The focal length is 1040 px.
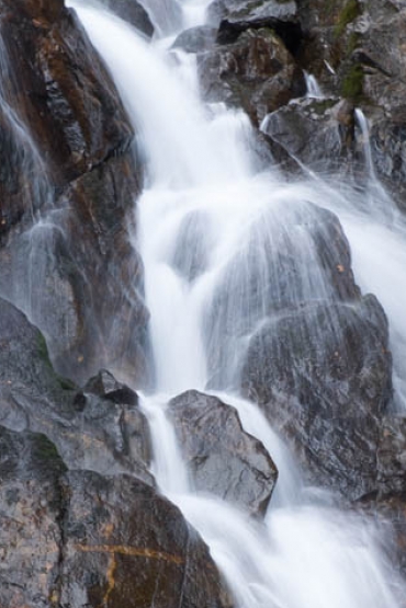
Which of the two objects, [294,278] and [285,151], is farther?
[285,151]

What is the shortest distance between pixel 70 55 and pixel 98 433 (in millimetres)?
6373

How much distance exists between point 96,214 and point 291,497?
191 inches

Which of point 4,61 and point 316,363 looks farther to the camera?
point 4,61

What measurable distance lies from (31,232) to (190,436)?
3.71m

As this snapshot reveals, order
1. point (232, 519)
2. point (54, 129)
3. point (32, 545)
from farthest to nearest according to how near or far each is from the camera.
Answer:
point (54, 129) > point (232, 519) > point (32, 545)

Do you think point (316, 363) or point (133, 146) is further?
point (133, 146)

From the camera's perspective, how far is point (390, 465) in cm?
1088

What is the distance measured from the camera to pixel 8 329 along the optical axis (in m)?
11.0

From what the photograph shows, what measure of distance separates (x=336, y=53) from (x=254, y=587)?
11029 mm

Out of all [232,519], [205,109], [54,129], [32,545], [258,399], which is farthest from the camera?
[205,109]

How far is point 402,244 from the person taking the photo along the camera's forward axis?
1465 cm

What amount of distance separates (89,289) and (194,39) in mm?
6873

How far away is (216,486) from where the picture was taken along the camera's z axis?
32.9 ft

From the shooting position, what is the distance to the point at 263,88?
16.8m

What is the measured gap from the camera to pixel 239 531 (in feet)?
31.3

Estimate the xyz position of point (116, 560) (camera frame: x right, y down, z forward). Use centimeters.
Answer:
(-70, 208, 824)

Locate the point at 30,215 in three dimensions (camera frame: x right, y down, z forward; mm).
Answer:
(-2122, -1076, 12913)

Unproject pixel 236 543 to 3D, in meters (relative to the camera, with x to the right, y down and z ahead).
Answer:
(0.31, 2.20, 9.34)

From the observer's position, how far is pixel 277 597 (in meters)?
8.93

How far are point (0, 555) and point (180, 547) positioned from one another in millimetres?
1519

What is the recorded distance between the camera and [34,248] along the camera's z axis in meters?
12.6

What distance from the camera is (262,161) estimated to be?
51.0 ft
